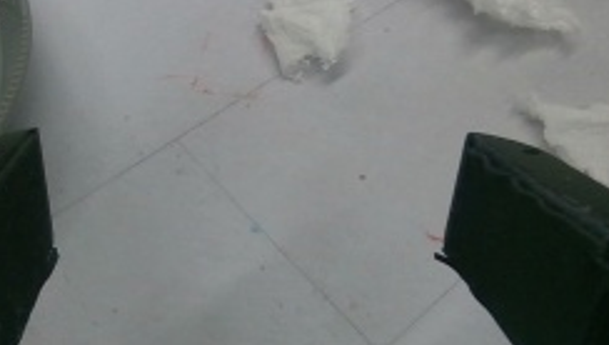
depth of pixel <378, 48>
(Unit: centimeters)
Relative to the camera, pixel <378, 48> sits at a depth of 21.5 cm.
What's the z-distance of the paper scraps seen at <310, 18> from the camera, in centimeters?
The paper scraps seen at <310, 18> has a depth from the camera of 21.0 cm.
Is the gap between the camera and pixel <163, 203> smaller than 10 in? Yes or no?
Yes
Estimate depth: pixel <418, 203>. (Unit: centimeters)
Along the camera's viewing axis, pixel <418, 203> is 17.8 cm out.
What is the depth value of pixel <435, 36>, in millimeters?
Pixel <435, 36> sits 222 mm from the camera.
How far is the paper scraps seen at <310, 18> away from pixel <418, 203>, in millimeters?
Pixel <418, 203> lies at a distance from the paper scraps seen at <310, 18> of about 82 mm.
